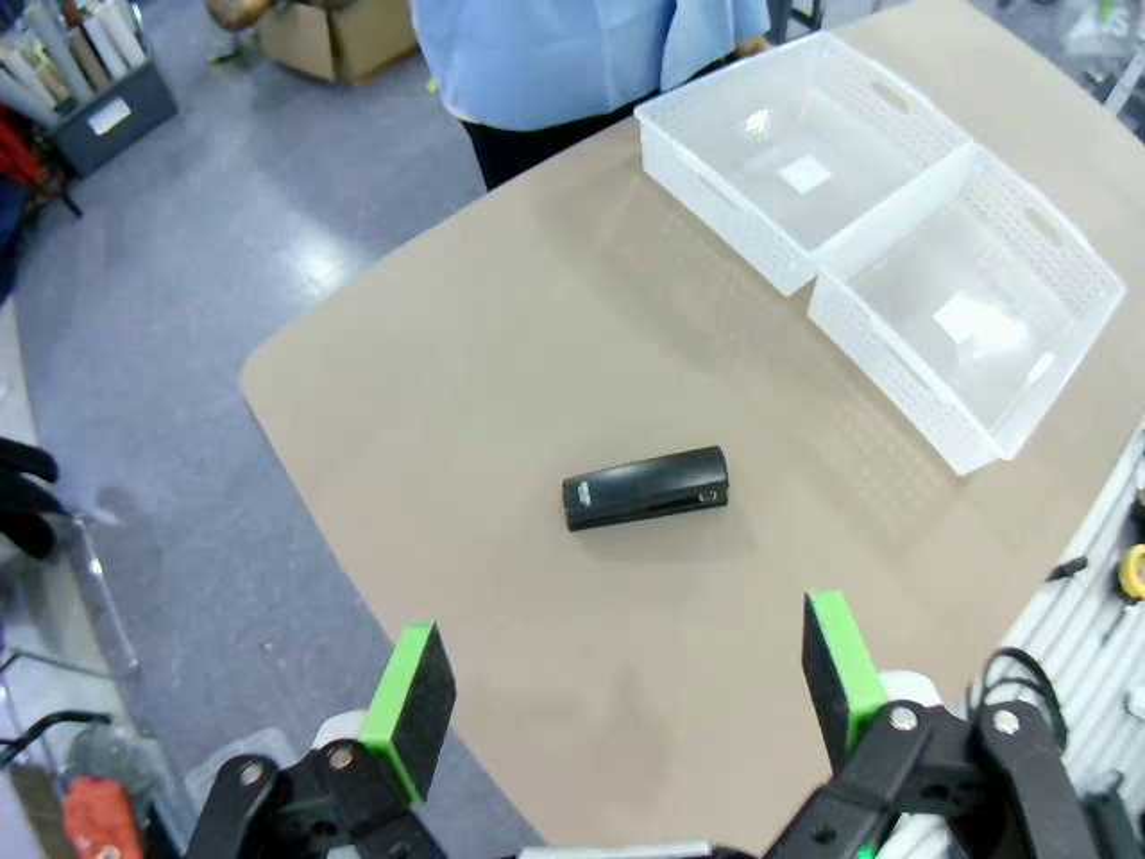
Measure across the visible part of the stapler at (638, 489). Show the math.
Real size ≈ 11.2 cm
Edges: (564, 502), (726, 474)
Size in pixels = sqrt((726 - 564)^2 + (502 - 474)^2) = 164 px
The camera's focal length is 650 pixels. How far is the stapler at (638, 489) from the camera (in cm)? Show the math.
Depth = focal length * real size / size in pixels = 650 * 11.2 / 164 = 44.4 cm
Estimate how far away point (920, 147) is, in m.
0.58
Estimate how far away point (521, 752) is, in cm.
41.1
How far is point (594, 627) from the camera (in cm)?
44.4
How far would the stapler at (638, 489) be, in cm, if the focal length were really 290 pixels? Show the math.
Depth = focal length * real size / size in pixels = 290 * 11.2 / 164 = 19.8 cm
